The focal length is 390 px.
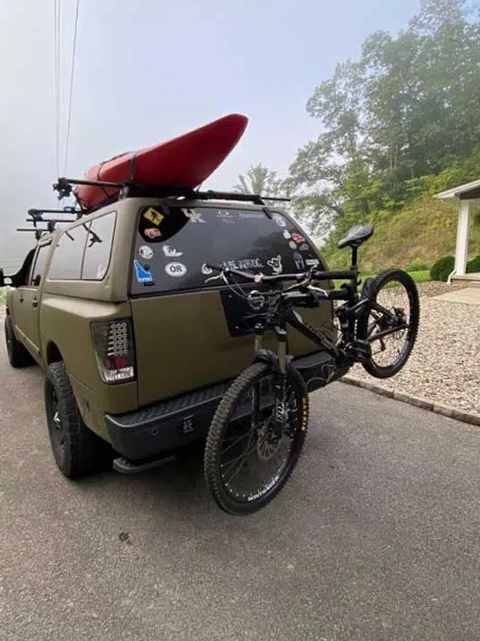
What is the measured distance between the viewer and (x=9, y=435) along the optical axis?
3574mm

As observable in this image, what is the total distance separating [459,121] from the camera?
112 ft

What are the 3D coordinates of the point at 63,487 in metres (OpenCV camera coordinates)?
(-1.23, 1.15, 2.76)

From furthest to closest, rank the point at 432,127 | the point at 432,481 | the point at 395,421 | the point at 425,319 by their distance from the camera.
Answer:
the point at 432,127 → the point at 425,319 → the point at 395,421 → the point at 432,481

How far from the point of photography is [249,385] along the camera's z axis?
6.89ft

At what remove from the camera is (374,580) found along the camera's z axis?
204 centimetres

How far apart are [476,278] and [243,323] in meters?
12.8

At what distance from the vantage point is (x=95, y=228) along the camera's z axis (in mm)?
2651

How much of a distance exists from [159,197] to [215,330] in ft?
3.10

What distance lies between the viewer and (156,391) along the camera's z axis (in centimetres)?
218

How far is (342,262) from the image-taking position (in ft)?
87.8

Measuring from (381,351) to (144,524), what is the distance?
2.34 metres

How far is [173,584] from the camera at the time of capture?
1994 mm

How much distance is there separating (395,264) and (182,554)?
24661mm

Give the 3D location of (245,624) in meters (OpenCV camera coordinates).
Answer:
(0.01, 1.29, 1.80)

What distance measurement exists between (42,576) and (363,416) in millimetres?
2895

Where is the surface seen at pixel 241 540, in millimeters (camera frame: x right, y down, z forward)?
(0, 1203, 2285)

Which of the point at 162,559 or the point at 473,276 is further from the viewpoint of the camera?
the point at 473,276

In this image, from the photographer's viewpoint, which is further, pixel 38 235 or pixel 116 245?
pixel 38 235

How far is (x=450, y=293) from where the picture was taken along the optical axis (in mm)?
11663

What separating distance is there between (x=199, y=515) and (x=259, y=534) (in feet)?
1.28

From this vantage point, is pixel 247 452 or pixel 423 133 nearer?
pixel 247 452

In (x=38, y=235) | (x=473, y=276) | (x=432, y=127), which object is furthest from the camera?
(x=432, y=127)
